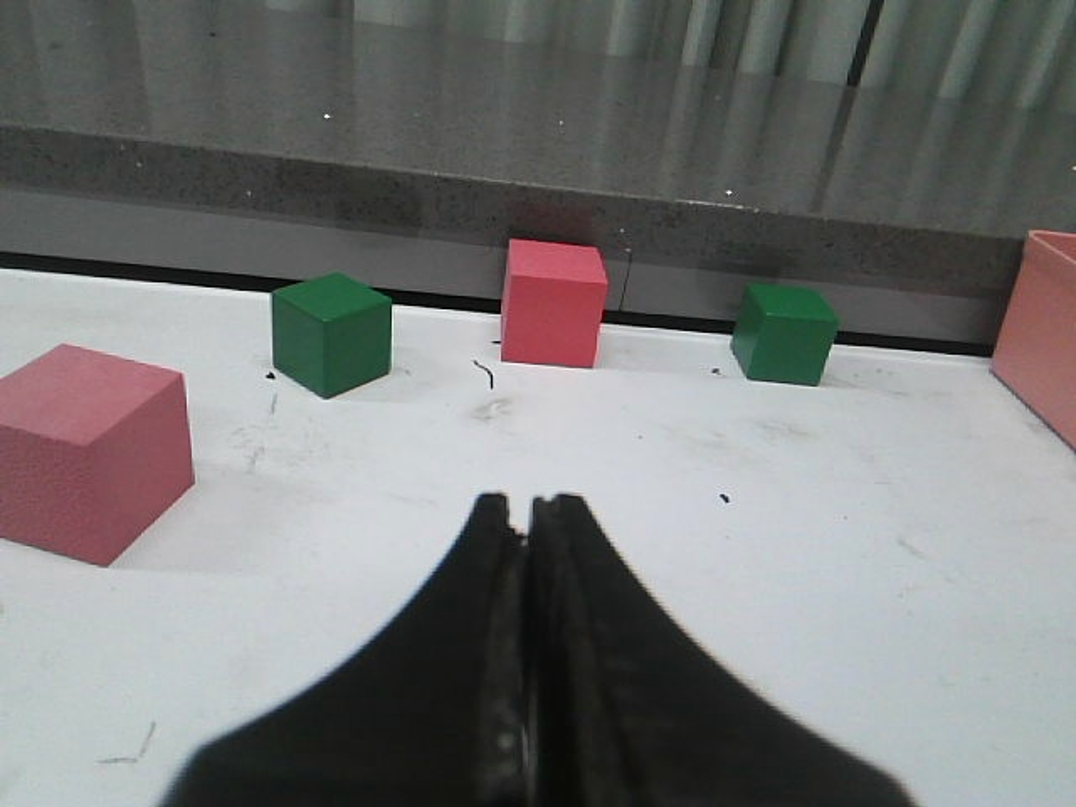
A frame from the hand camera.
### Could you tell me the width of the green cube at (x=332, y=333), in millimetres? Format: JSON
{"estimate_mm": 64}

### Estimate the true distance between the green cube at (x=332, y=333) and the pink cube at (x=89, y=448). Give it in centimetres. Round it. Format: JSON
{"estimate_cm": 15}

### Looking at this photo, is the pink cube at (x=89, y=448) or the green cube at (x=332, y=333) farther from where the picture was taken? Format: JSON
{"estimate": "green cube"}

